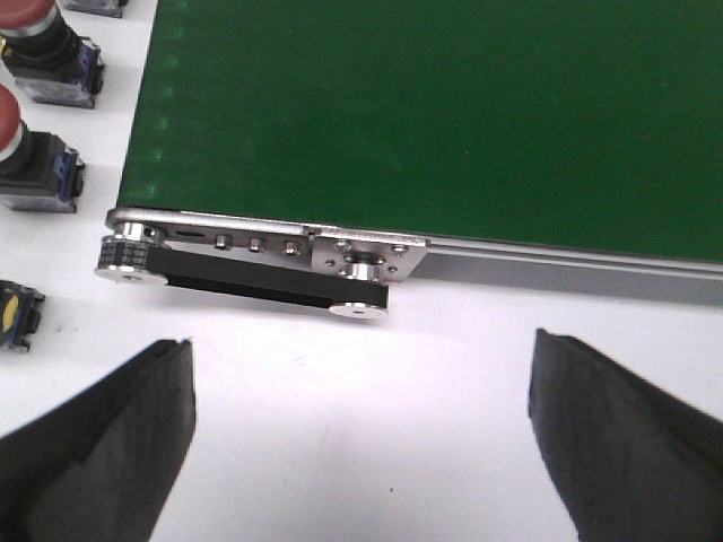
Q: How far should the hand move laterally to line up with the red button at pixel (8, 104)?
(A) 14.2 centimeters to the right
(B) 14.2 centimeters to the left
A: B
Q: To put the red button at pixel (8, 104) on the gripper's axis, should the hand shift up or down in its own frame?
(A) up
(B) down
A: A
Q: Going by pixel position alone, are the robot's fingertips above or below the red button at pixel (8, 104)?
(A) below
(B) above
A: A
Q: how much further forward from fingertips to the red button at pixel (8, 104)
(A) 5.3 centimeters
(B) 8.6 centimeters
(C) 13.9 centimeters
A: C
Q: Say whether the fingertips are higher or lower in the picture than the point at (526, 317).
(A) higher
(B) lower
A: B
